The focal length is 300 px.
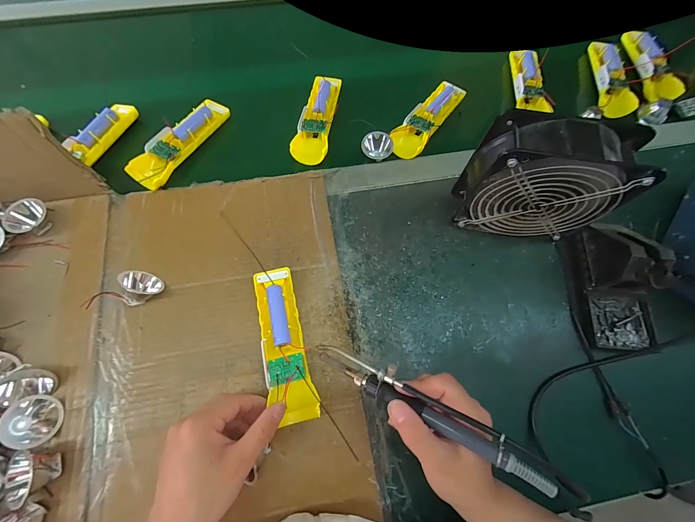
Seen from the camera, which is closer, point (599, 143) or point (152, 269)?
point (599, 143)

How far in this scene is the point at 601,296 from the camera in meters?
0.335

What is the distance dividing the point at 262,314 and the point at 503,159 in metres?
0.279

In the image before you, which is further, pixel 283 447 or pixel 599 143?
pixel 283 447

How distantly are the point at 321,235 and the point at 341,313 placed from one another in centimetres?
9.9

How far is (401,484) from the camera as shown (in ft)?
0.988

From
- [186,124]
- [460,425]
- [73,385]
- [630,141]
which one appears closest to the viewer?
[460,425]

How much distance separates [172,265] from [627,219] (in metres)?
0.549

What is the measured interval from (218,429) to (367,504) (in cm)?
16.1

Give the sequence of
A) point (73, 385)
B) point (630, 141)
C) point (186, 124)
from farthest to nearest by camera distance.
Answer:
point (186, 124)
point (73, 385)
point (630, 141)

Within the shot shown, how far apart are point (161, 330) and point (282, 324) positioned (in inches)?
5.51

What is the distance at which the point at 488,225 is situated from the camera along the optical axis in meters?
0.365

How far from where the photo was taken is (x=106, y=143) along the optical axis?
0.403 meters

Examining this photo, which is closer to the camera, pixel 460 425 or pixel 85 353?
pixel 460 425

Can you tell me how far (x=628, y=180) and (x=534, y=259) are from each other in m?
0.133

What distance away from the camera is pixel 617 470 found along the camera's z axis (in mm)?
313

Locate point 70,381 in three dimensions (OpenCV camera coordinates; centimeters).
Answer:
(-28.0, 12.2, 30.7)

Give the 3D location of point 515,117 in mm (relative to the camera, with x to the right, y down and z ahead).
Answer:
(151, -129, 272)

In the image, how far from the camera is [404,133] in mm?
421

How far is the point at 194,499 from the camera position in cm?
21.8

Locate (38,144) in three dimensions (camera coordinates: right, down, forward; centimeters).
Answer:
(-30.7, -11.6, 30.1)

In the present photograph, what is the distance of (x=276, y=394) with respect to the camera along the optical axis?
0.295 meters

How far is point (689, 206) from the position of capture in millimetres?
333
